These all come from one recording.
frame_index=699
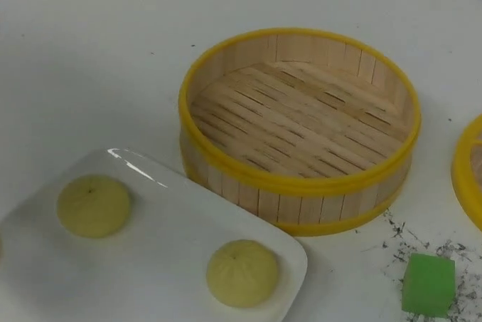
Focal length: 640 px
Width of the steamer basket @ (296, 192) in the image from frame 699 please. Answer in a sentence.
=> It's about 0.226 m across.
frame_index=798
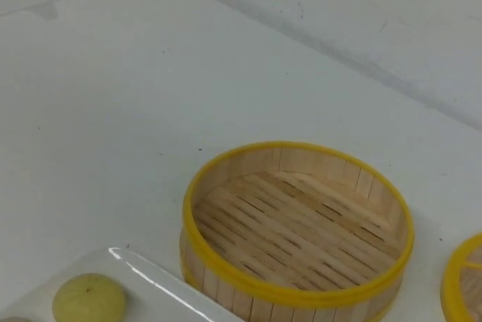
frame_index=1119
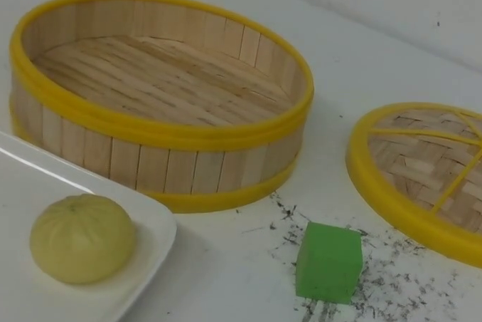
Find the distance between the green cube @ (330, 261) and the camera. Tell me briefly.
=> Estimated at 0.389 m.
